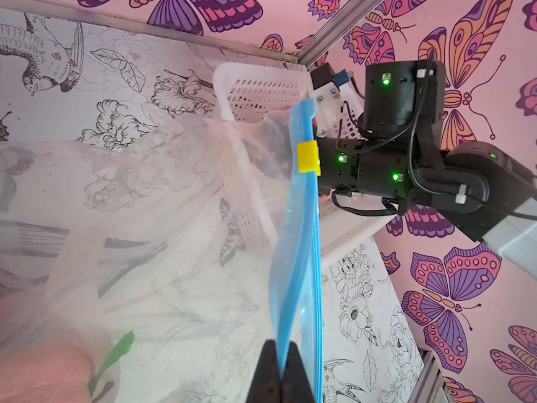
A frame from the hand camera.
[INFO] range to the white basket near 254,89 from gripper tips: 36.7 cm
